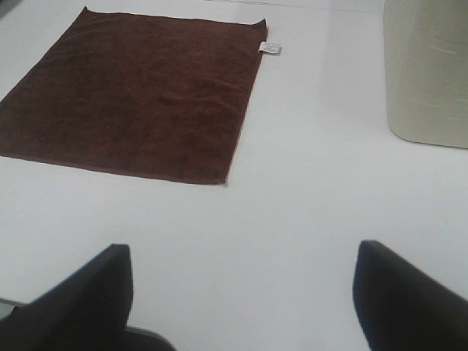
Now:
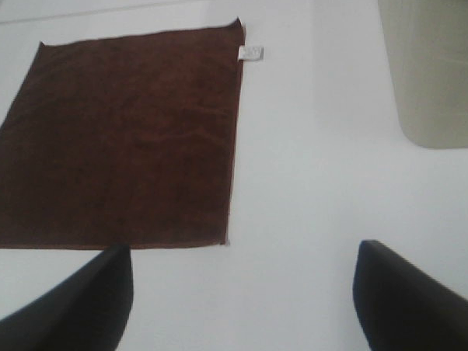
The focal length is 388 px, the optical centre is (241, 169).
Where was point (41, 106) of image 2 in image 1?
[76, 56]
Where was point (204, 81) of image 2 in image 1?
[226, 62]
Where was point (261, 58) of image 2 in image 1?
[279, 54]
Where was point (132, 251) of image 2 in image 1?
[140, 178]
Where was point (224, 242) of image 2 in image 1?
[223, 184]
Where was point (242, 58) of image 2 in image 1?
[262, 50]
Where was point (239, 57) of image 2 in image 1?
[260, 49]
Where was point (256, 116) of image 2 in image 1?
[267, 96]
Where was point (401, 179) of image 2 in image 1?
[383, 161]
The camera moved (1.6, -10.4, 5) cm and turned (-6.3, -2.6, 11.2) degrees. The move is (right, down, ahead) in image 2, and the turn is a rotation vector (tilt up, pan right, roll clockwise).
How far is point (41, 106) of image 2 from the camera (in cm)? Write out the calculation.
In image 1: (76, 56)
Lens distortion: small
Without the rotation = (76, 56) rotated by (6.3, 2.6, -11.2) degrees = (68, 45)
Shift in y = 45 - 106 = -61 px
Pixels from centre = 45 - 169 = -124 px
Depth = (focal length × move down - pixels from centre × move ahead) / shift = (388 × (-10.4) - (-124) × 5) / (-61) = (-4035.2 - (-620)) / (-61) = -3415.2 / (-61) = 56.0 cm
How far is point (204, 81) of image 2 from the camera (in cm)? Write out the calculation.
In image 1: (226, 62)
Lens distortion: small
Without the rotation = (226, 62) rotated by (6.3, 2.6, -11.2) degrees = (218, 18)
Shift in y = 18 - 81 = -63 px
Pixels from centre = 18 - 169 = -151 px
Depth = (focal length × move down - pixels from centre × move ahead) / shift = (388 × (-10.4) - (-151) × 5) / (-63) = (-4035.2 - (-755)) / (-63) = -3280.2 / (-63) = 52.1 cm
